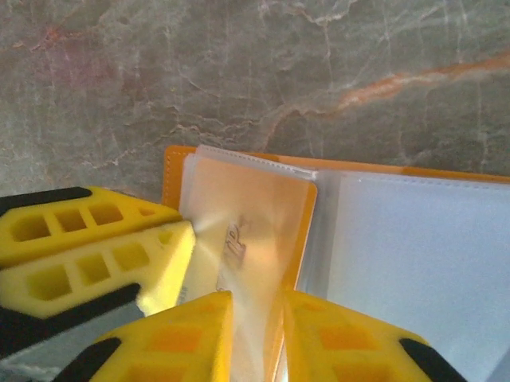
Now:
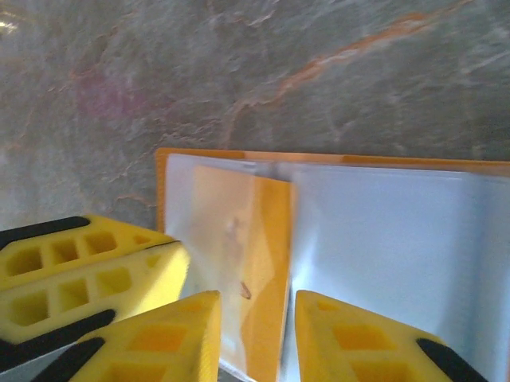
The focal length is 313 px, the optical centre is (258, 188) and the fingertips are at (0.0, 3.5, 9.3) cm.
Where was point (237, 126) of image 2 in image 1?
[280, 133]
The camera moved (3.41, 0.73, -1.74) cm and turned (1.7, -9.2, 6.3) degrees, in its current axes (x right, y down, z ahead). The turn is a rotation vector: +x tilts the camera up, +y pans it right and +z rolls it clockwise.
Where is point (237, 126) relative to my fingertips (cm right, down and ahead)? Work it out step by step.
In image 1: (280, 133)
Lens distortion: small
Corrected for the turn = (280, 133) rotated by (-1.7, 9.2, -6.3) degrees = (325, 136)
Shift in x = 325 − 237 = 88 px
Pixels from centre = 325 − 258 = 67 px
Depth = (focal length × move right − pixels from centre × move ahead) / shift = (313 × 3.41 − 67 × (-1.74)) / 88 = (1067.33 − (-116.58)) / 88 = 1183.91 / 88 = 13.5 cm
Right of the camera = (x − centre x) × depth / focal length = (237 − 258) × 13.5 / 313 = -0.9 cm
Down from the camera = (y − centre y) × depth / focal length = (126 − 188) × 13.5 / 313 = -2.7 cm
From the fingertips = (right, down, depth) − fingertips = (-0.9, -2.7, 13.5) − (0.0, 3.5, 9.3) = (-0.9, -6.2, 4.2) cm
Between the fingers? no
